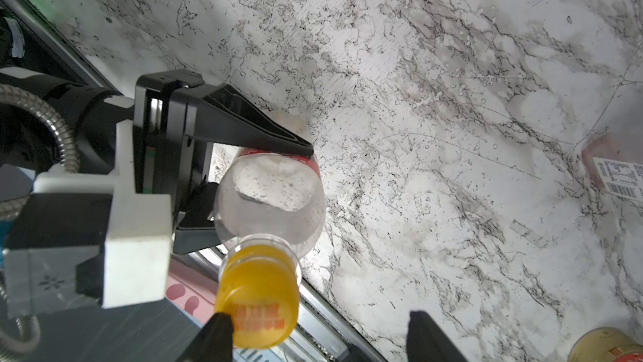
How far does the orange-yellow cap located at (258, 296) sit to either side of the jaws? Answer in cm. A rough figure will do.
left: 2

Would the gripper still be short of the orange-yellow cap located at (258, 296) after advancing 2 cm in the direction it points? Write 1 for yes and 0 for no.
0

